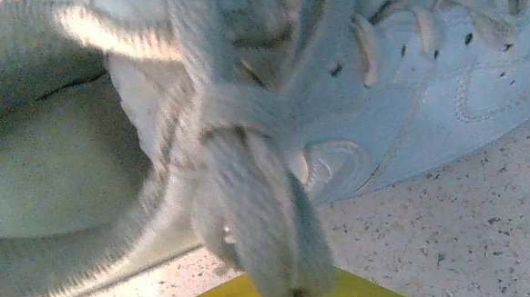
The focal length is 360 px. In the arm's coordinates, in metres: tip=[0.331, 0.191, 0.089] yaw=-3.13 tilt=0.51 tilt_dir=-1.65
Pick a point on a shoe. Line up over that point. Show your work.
Shoe: at (455, 78)
Going straight down, the gripper lands at: (289, 225)
Offset right in the picture ~ 0.052 m
Offset up in the picture ~ 0.057 m
Picture right, in the arm's axes = (cos(yaw), sin(yaw)) = (cos(-3.13), sin(-3.13)) = (-1.000, -0.012)
Picture up, in the arm's axes = (-sin(yaw), cos(yaw)) = (0.012, -1.000)
Move = offset right * picture right + offset up * picture up = 0.052 * (-1.000, -0.012) + 0.057 * (0.012, -1.000) = (-0.051, -0.058) m
New position = tip + move = (0.331, 0.191) + (-0.051, -0.058) = (0.280, 0.133) m
Length of the move = sqrt((-0.051)**2 + (-0.058)**2) = 0.077 m
Already lined up (within 0.02 m)? 0.077 >= 0.02, so no
